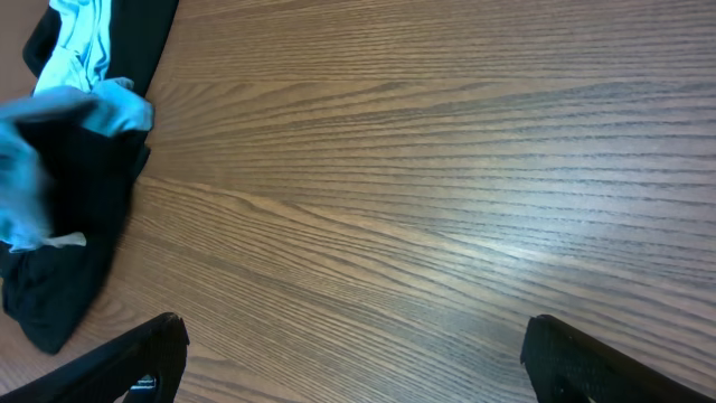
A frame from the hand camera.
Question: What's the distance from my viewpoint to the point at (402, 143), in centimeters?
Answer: The point at (402, 143) sits about 30.3 centimetres away.

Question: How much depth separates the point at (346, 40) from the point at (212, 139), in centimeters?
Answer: Something like 6.8 centimetres.

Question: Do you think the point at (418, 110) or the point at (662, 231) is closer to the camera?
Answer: Closer: the point at (662, 231)

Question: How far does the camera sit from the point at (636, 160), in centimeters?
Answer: Depth: 22.7 centimetres.

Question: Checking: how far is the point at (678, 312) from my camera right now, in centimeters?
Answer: Looks like 20.7 centimetres.

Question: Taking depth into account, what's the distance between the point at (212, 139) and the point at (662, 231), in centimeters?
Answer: roughly 41.0 centimetres

